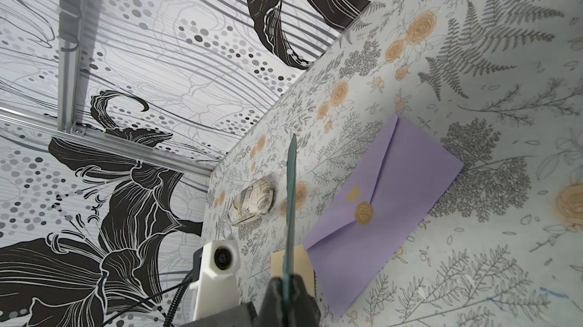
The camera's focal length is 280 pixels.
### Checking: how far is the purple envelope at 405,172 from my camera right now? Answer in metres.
0.31 m

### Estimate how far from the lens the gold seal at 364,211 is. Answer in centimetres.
34 cm

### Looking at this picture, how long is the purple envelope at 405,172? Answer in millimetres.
223 mm

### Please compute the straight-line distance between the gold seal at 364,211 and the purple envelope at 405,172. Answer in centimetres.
7 cm

